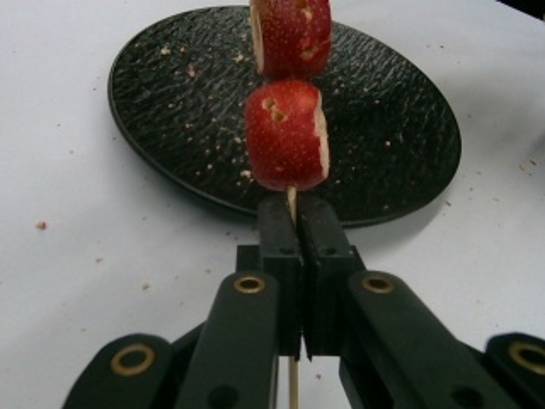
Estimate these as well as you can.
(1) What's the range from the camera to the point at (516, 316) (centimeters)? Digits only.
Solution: 17.7
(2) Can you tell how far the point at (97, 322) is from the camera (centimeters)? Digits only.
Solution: 13.9
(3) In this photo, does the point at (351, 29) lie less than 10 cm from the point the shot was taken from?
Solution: Nope.
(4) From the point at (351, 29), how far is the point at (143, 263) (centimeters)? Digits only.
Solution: 23.8
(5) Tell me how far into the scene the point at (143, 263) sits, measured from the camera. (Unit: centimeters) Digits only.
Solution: 15.8
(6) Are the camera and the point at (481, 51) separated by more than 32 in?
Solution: Nope.
